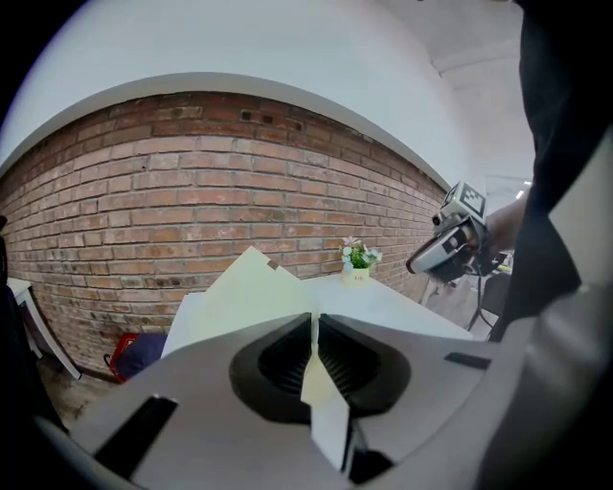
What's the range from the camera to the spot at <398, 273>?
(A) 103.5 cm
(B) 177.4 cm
(A) 103.5 cm
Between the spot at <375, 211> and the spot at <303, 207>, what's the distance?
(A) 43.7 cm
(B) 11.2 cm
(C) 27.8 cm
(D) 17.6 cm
(A) 43.7 cm
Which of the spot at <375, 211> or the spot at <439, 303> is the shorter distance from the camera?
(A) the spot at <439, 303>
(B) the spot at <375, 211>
(B) the spot at <375, 211>
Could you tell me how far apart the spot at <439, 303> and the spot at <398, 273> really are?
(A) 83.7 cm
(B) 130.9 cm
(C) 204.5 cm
(B) 130.9 cm
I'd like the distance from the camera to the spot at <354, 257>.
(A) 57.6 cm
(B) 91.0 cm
(A) 57.6 cm
